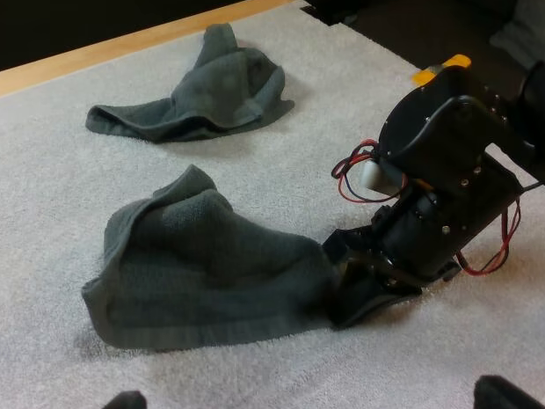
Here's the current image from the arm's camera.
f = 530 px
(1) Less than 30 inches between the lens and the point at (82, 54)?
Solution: Yes.
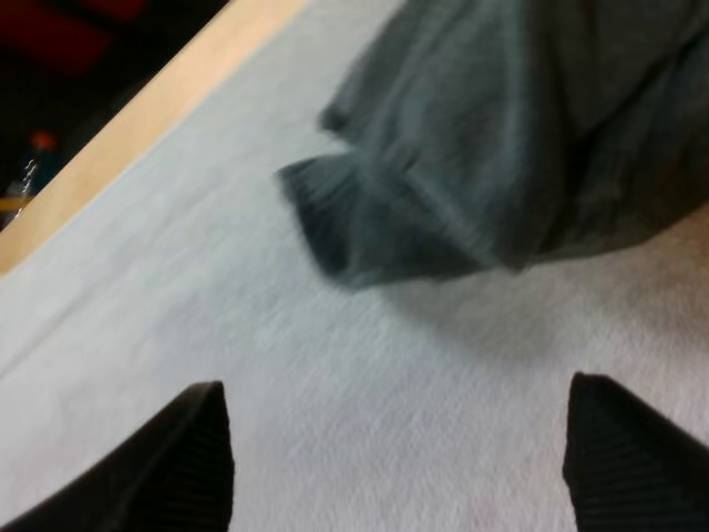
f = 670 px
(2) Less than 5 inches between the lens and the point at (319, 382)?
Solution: No.
